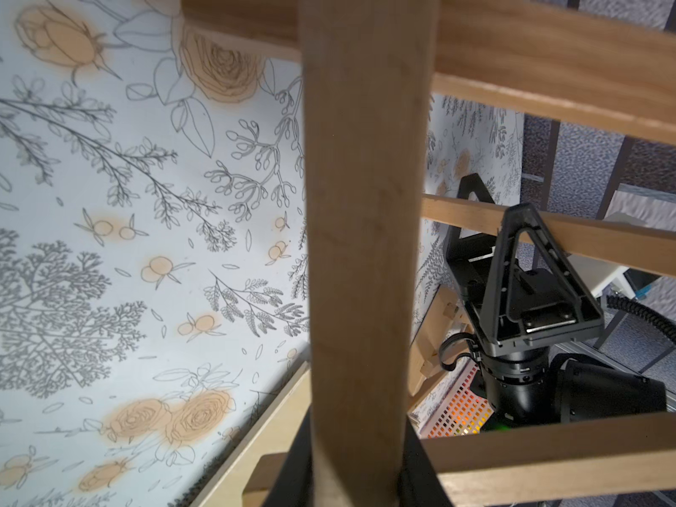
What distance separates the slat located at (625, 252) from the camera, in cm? Looks like 15.3 cm.
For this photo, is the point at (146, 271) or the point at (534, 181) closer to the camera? The point at (146, 271) is closer.
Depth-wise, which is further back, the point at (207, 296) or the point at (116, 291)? The point at (207, 296) is the farther one.
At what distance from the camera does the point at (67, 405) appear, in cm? I'd estimate 15.7 cm.
